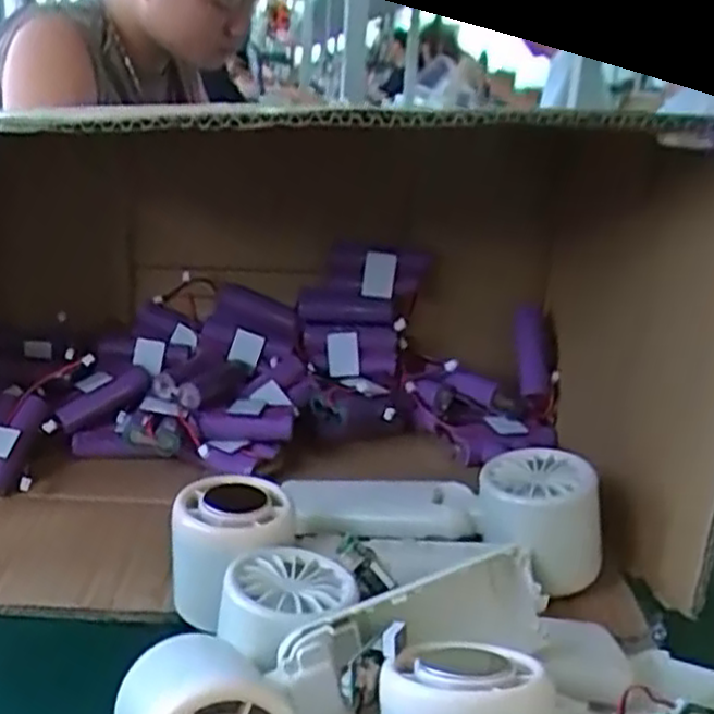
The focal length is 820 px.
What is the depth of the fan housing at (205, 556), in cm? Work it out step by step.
Opposite edges: (214, 475), (214, 632)
True size ≈ 7.1 cm
Size in pixels = 632 - 475 = 157 px
Distance = focal length * true size / size in pixels = 820 * 7.1 / 157 = 37.1 cm
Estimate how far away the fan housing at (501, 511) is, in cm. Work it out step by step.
Opposite edges: (295, 521), (601, 521)
True size ≈ 15.9 cm
Size in pixels = 601 - 295 = 306 px
Distance = focal length * true size / size in pixels = 820 * 15.9 / 306 = 42.6 cm
